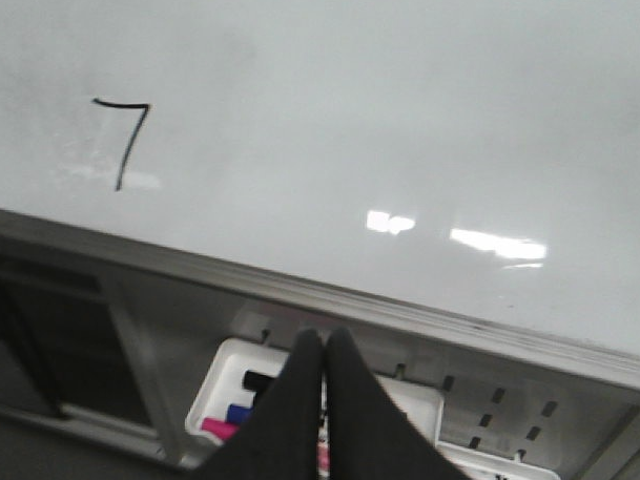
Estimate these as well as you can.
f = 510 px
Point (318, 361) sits 3.9 inches from the camera.
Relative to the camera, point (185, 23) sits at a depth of 13.2 inches.
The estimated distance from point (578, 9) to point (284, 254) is 8.8 inches.
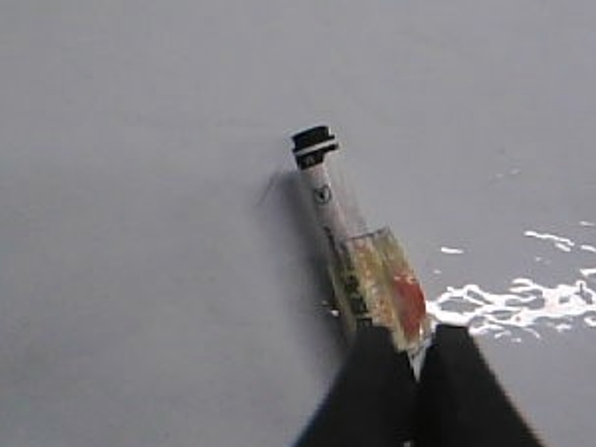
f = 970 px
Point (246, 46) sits 13.9 inches from the camera.
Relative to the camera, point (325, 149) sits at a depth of 12.6 inches.
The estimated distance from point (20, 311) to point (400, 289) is 5.0 inches.
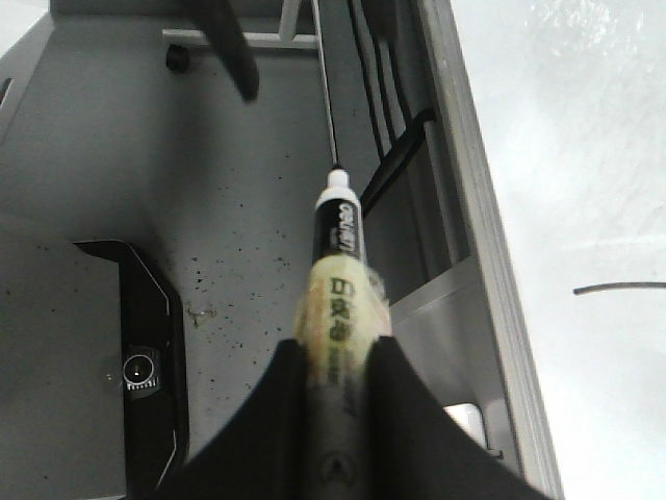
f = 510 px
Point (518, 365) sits 11.5 inches from the camera.
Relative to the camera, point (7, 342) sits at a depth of 21.7 inches.
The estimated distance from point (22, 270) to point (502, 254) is 21.6 inches.
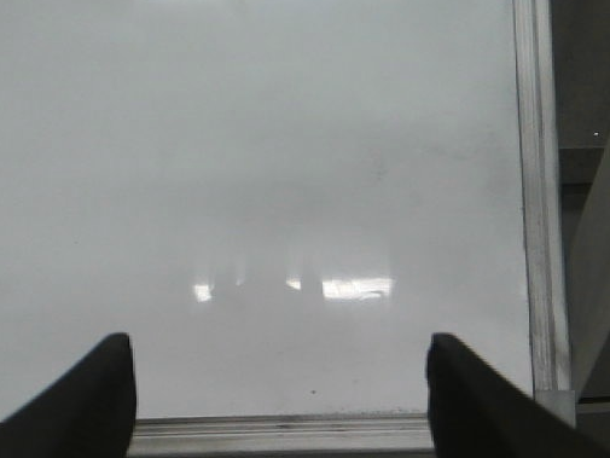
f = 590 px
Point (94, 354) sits 4.0 inches from the camera.
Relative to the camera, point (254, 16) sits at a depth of 12.6 inches.
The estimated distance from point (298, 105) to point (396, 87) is 2.1 inches.
